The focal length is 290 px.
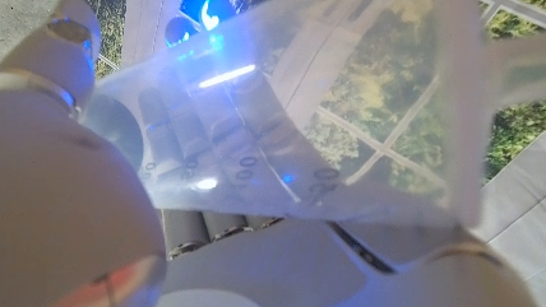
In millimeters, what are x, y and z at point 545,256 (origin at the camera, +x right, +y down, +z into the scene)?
(319, 115, 402)

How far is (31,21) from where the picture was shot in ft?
2.143

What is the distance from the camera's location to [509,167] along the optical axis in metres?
0.395

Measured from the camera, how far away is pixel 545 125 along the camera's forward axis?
14.73 inches

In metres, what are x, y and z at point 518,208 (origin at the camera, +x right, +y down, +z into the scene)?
(0.290, 0.062, 0.401)

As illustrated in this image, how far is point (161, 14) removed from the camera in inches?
22.41

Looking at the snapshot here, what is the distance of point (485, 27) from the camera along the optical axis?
37.4cm

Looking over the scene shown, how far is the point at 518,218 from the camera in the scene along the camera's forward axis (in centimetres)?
40.3

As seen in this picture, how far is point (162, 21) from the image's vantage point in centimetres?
57.2

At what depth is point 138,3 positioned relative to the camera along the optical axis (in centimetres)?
58.8

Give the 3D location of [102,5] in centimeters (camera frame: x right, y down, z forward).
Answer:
(-41.4, -33.1, 64.3)

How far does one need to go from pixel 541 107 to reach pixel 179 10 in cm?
55.1

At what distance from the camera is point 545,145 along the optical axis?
14.84 inches
